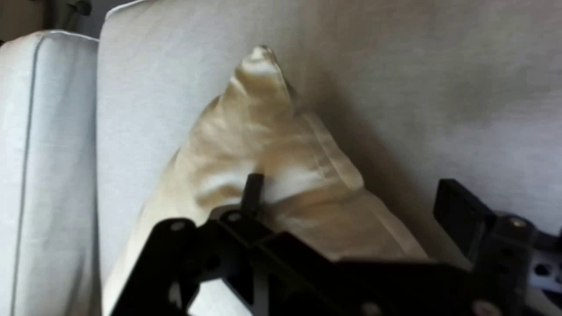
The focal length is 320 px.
I want to know how far the spot at pixel (432, 124) is from the camera.
A. 61.6 in
B. 31.6 in
C. 16.2 in
D. 8.3 in
D
How far back from the lens is the spot at pixel (505, 121)?
A. 7.4 in
B. 27.7 in
C. 14.3 in
A
How much distance separates the camera from the spot at pixel (37, 260)?
A. 19.9 in
B. 13.9 in
A
what depth is the spot at pixel (190, 42) at
A. 3.3 in
B. 6.9 in
C. 30.4 in
D. 14.5 in
D
From this vantage point, how far off is the spot at pixel (250, 209)?
A. 4.9 in
B. 3.2 in
A
So how far away from us is the spot at pixel (81, 231) in this picture?
A. 63.8 in
B. 30.8 in
C. 44.4 in
D. 21.4 in
D
